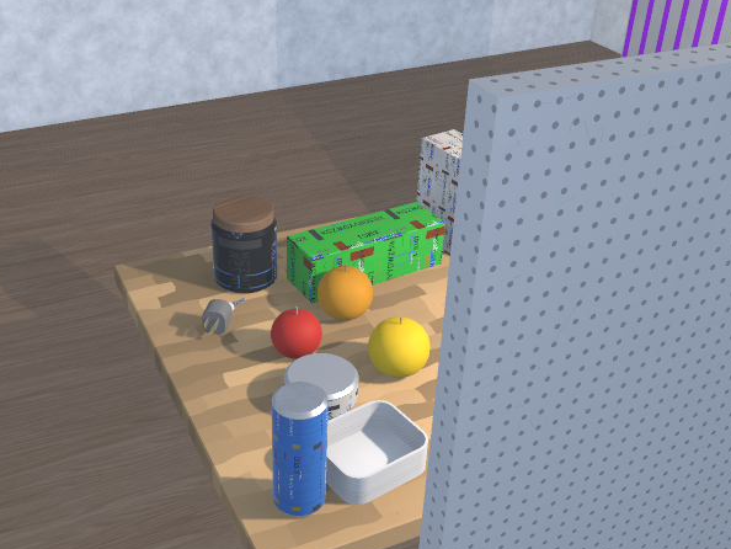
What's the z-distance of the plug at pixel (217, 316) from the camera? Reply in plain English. The camera depth at the plug at pixel (217, 316) is 45.3in.
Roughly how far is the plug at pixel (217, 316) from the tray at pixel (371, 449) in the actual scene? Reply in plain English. The vector from the plug at pixel (217, 316) to the tray at pixel (371, 449) has a length of 11.1in.
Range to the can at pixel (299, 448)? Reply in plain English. The camera sees the can at pixel (299, 448) at a depth of 33.9in.
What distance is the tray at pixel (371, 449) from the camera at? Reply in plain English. The camera depth at the tray at pixel (371, 449) is 39.2in.
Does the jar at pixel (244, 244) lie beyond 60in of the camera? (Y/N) N.
